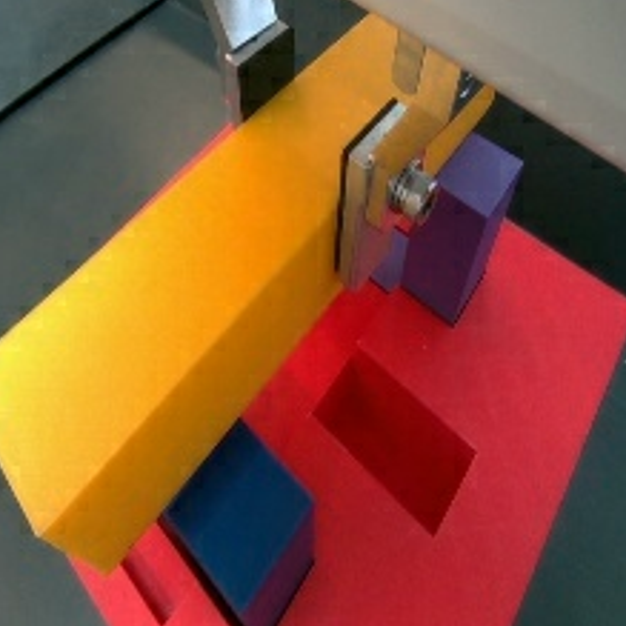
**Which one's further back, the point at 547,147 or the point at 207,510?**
The point at 547,147.

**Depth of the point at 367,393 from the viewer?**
About 226mm.

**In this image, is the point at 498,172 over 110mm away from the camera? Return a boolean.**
True

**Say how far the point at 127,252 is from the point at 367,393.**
About 145mm.

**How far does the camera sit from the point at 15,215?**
About 322mm.

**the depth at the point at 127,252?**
About 109mm.

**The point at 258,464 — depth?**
About 129mm.

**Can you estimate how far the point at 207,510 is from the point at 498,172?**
About 145mm.

